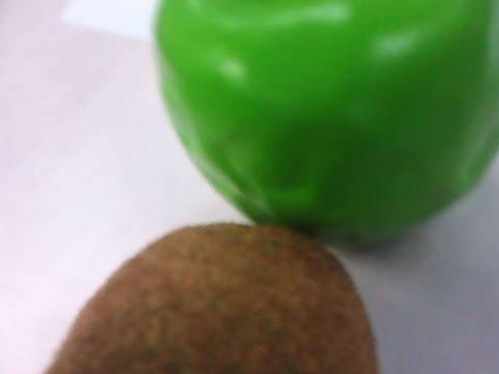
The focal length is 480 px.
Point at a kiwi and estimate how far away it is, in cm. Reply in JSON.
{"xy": [212, 331], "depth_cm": 6.8}
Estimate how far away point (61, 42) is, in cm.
21.1
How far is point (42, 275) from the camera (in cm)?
15.7
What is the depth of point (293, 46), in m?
0.07
